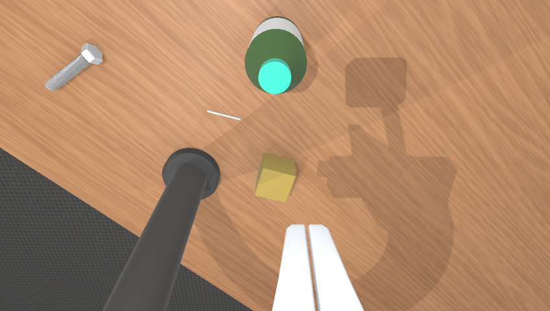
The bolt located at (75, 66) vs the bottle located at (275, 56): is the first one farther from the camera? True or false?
true

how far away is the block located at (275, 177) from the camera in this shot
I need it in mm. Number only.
504

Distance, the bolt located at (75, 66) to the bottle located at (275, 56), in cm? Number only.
30.3

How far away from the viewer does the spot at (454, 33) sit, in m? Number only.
0.449

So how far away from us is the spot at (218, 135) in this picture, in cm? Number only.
52.8

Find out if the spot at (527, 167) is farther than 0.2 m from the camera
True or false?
true

